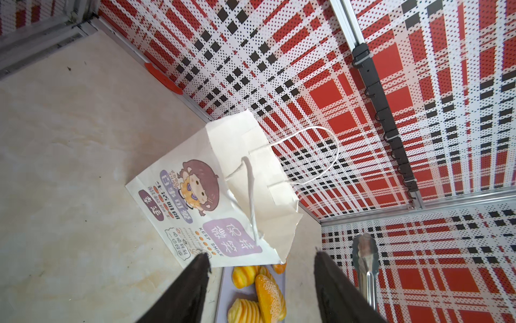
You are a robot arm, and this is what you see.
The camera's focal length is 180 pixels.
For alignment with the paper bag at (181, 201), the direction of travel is left.
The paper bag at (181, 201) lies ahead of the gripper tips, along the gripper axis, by 16.8 cm.
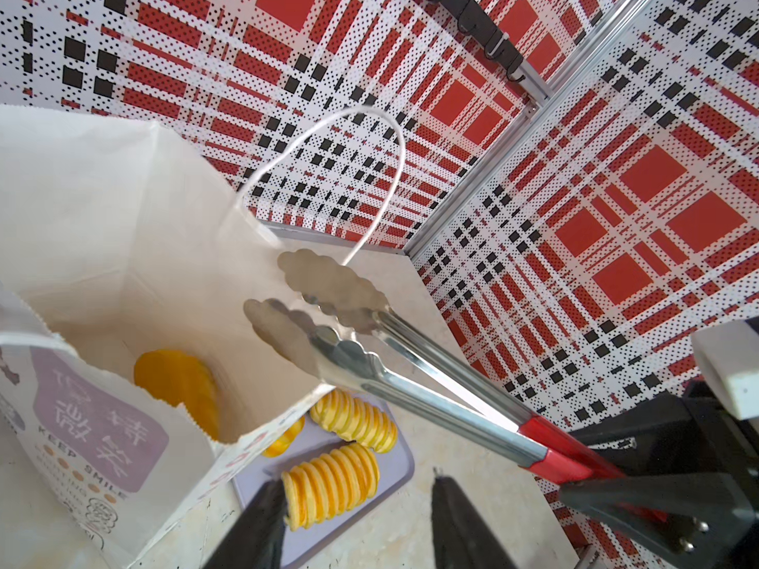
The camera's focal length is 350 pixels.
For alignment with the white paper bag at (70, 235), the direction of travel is left.
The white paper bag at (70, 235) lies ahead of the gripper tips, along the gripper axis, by 20.1 cm.
